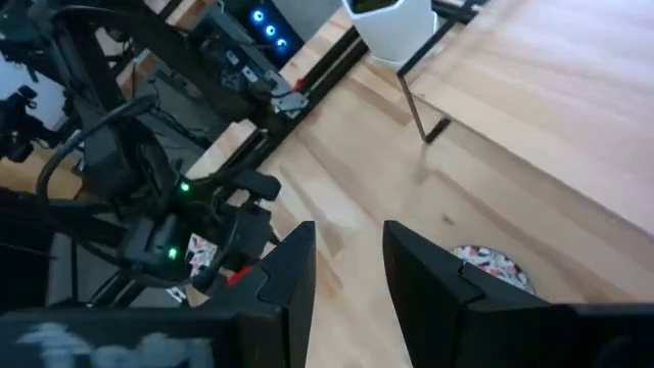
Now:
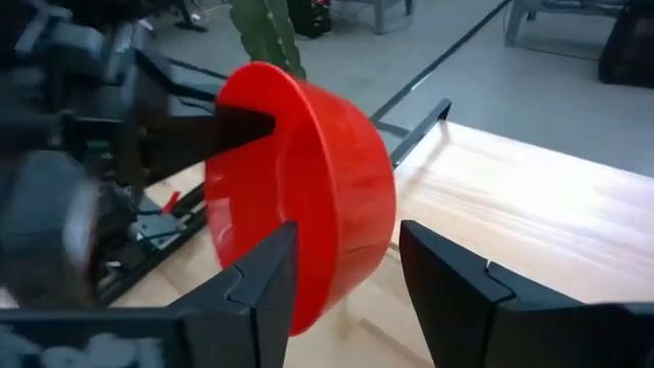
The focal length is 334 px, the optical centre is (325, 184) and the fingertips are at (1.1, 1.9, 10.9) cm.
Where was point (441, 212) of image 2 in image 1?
[490, 77]
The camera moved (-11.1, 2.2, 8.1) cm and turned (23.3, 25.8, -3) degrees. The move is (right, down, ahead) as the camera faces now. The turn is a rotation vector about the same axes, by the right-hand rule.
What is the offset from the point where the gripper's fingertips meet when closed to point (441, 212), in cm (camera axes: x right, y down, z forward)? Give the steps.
Same point in image 1: (490, 77)
Lens distortion: small
Corrected for the turn = (490, 77) rotated by (-23.3, -25.8, 3) degrees = (325, 226)
Parallax in x = 325 − 441 = -116 px
Pixels from centre = 325 − 325 = 0 px
Depth = (focal length × move right − pixels from centre × move ahead) ÷ parallax = (334 × (-11.1) − 0 × 8.1) ÷ (-116) = (-3707.4 − 0) ÷ (-116) = -3707.4 ÷ (-116) = 32.0 cm
Right of the camera = (x − centre x) × depth ÷ focal length = (441 − 325) × 32.0 ÷ 334 = 11.1 cm
Down from the camera = (y − centre y) × depth ÷ focal length = (212 − 184) × 32.0 ÷ 334 = 2.7 cm
Offset = (right, down, depth) − fingertips = (11.1, 2.7, 32.0) − (1.1, 1.9, 10.9) = (10.0, 0.8, 21.1) cm
Between the fingers? no
